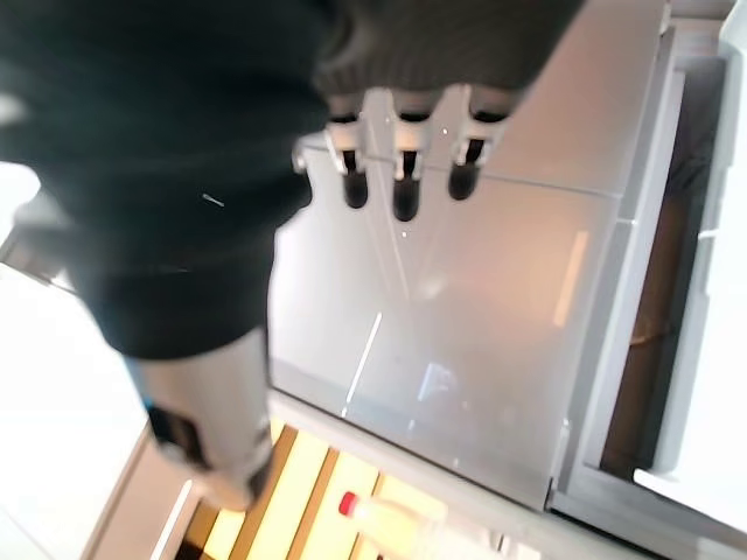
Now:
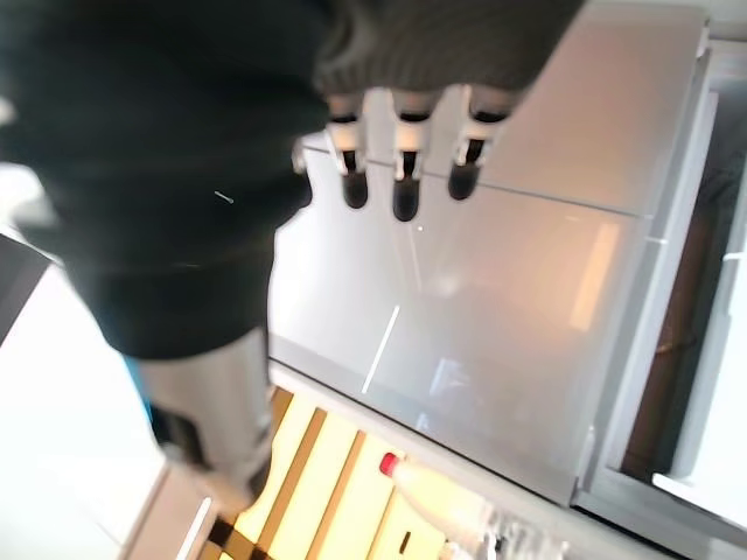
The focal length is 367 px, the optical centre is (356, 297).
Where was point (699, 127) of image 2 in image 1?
[666, 106]
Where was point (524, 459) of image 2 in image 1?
[498, 460]
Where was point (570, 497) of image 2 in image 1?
[544, 500]
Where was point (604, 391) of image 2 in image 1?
[578, 384]
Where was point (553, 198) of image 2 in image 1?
[520, 186]
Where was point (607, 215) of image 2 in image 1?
[575, 200]
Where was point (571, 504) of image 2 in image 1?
[546, 508]
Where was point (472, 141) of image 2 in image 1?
on the gripper
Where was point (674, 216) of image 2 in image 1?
[644, 198]
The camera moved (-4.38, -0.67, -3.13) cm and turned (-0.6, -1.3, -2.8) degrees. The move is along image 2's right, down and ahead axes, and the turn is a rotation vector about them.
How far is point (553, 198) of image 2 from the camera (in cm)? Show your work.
Match in image 1: (520, 186)
Lens distortion: small
With the camera's turn undone = (520, 186) rotated by (0.6, 1.3, 2.8) degrees = (536, 189)
Disparity in x = 536 - 553 = -17 px
Pixels from centre = 536 - 356 = 180 px
Depth = (focal length * move right - pixels from centre * move ahead) / disparity = (367 * (-4.38) - 180 * (-3.13)) / (-17) = (-1607.46 - (-563.4)) / (-17) = -1044.06 / (-17) = 61.4 cm
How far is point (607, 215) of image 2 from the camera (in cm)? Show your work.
Match in image 1: (575, 200)
Lens distortion: small
With the camera's turn undone = (575, 200) rotated by (0.6, 1.3, 2.8) degrees = (592, 206)
Disparity in x = 592 - 607 = -15 px
Pixels from centre = 592 - 356 = 236 px
Depth = (focal length * move right - pixels from centre * move ahead) / disparity = (367 * (-4.38) - 236 * (-3.13)) / (-15) = (-1607.46 - (-738.68)) / (-15) = -868.78 / (-15) = 57.9 cm
